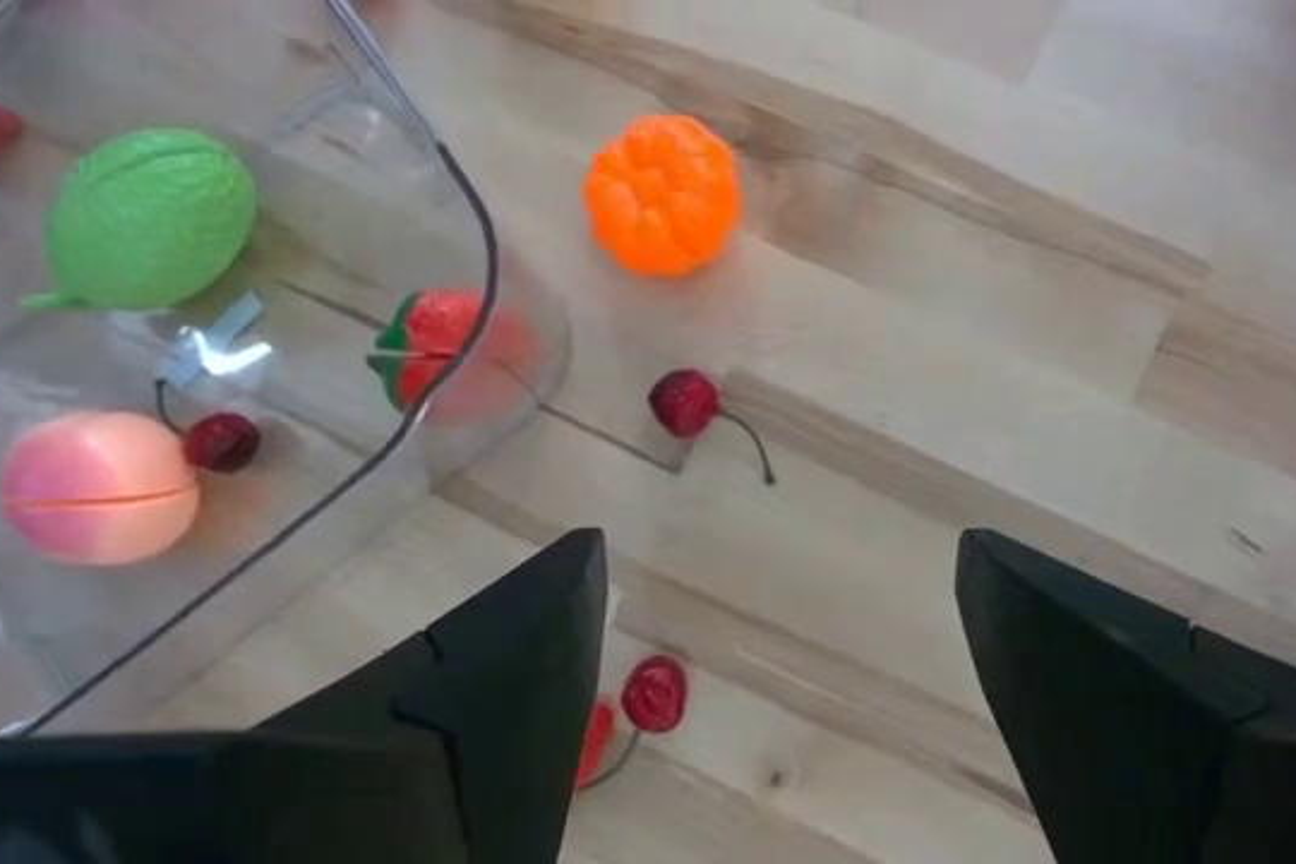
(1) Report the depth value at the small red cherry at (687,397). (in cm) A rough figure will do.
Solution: 26 cm
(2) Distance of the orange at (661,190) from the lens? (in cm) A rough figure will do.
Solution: 24 cm
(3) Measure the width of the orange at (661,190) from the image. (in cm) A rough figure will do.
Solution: 5 cm
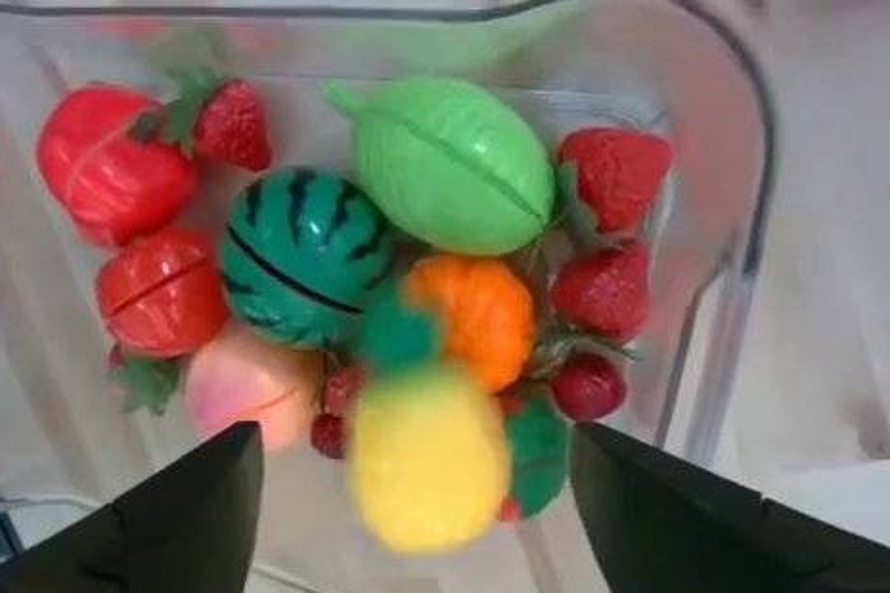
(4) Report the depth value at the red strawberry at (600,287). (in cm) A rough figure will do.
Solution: 19 cm
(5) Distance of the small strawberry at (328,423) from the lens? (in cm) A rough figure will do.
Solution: 24 cm
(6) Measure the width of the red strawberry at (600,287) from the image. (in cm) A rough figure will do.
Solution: 3 cm
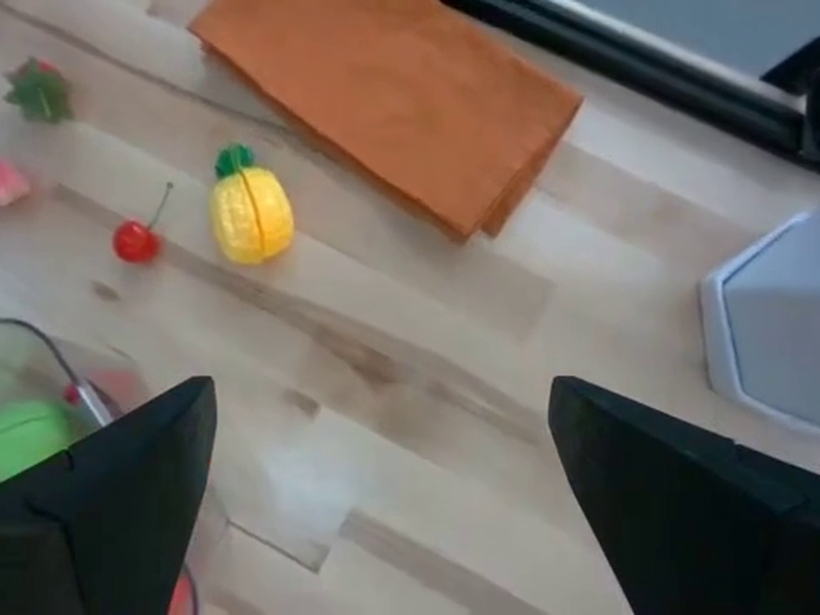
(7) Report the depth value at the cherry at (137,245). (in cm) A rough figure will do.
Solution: 34 cm
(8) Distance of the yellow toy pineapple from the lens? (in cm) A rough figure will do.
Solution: 31 cm
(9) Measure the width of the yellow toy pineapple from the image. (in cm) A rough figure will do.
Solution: 4 cm
